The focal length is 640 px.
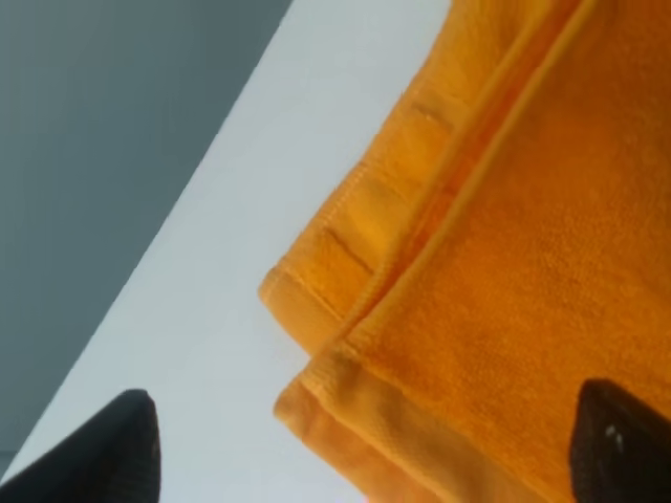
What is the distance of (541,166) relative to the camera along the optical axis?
0.675 ft

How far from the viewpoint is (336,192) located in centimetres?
24.9

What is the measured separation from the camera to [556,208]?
20.5 cm

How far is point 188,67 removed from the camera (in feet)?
1.098

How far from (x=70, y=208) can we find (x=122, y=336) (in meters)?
0.113

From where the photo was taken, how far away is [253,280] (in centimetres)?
26.9

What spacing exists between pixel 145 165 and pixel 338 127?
14.2 centimetres

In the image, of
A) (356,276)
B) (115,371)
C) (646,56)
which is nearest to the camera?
(646,56)

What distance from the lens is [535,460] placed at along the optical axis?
0.199 meters

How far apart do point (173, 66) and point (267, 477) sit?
0.697 ft

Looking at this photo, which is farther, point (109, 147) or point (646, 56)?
point (109, 147)

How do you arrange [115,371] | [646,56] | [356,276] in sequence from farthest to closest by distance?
[115,371]
[356,276]
[646,56]

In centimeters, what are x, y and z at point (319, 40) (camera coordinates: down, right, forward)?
(-8.7, -0.6, 26.8)

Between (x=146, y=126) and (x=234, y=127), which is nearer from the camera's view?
(x=234, y=127)

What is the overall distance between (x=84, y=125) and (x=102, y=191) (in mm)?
38

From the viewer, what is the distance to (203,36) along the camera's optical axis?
1.072 ft

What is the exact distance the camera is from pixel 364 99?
0.254 meters

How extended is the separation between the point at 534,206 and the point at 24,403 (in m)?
0.406

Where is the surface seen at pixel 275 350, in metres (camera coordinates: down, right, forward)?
(0.041, -0.024, 0.257)

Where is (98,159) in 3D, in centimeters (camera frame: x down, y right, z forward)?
(-5.0, -13.4, 36.4)

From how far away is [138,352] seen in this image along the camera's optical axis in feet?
0.963

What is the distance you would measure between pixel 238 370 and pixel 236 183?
0.266 ft
